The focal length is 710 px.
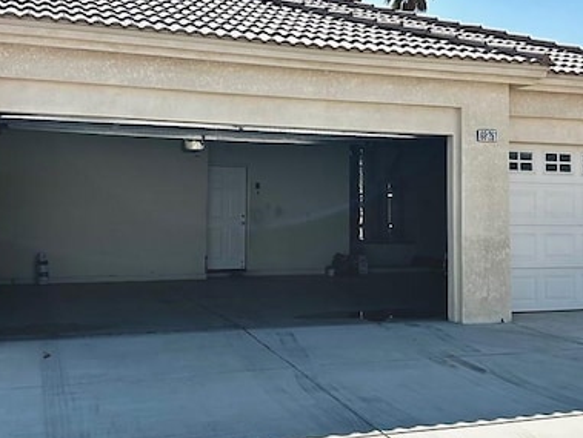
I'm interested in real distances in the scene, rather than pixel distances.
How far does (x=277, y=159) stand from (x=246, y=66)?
7.96m

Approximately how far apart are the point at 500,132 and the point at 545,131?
1212 millimetres

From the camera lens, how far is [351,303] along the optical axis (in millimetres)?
12543

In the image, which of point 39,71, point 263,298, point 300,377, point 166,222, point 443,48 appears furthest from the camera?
point 166,222

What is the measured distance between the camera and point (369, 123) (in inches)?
389

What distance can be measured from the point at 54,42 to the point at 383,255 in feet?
38.9

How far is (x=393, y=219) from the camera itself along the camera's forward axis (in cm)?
1884

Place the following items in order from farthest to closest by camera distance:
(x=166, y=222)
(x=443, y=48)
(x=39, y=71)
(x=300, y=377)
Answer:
1. (x=166, y=222)
2. (x=443, y=48)
3. (x=39, y=71)
4. (x=300, y=377)

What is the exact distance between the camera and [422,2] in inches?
1078

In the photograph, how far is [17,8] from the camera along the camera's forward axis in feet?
27.3

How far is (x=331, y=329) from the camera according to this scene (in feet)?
31.9

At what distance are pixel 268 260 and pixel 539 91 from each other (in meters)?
8.14

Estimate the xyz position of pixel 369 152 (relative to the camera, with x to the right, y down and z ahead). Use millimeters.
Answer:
(1999, -1689, 17891)

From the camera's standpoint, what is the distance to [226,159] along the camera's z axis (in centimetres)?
1657

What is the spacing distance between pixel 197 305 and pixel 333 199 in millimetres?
6514

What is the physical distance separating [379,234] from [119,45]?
11.4m

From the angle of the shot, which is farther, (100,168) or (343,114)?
(100,168)

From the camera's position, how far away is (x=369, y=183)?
1827cm

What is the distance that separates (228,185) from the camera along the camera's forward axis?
1663cm

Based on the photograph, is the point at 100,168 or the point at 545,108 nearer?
the point at 545,108

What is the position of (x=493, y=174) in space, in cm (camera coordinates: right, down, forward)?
(296, -66, 1033)

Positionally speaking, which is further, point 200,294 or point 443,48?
point 200,294

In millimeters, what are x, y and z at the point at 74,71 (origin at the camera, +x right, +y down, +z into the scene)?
(-2613, -1785, 8501)
